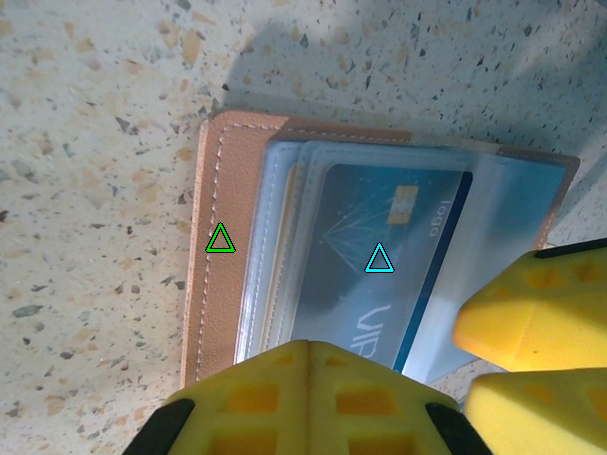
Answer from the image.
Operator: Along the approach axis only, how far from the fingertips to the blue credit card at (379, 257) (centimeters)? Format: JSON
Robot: {"value_cm": 2.1}
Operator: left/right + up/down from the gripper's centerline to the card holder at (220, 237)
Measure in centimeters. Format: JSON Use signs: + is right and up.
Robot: {"right_cm": -2.0, "up_cm": 3.3}
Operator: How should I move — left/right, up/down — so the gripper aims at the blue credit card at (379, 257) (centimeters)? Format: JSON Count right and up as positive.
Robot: {"right_cm": 1.9, "up_cm": 1.8}
